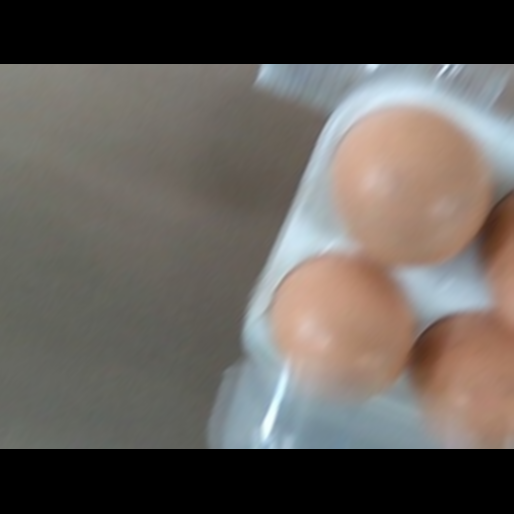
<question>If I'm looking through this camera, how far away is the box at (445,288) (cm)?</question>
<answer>20.1cm, roughly.</answer>
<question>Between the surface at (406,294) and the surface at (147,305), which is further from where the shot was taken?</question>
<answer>Probably the surface at (147,305).</answer>
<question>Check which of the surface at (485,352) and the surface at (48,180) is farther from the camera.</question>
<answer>It would be the surface at (48,180).</answer>
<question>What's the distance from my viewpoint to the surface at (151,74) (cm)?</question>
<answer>Close to 21.9cm.</answer>
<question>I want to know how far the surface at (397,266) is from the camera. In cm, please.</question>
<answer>Estimated at 19.2cm.</answer>
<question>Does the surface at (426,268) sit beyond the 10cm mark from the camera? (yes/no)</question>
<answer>Yes</answer>
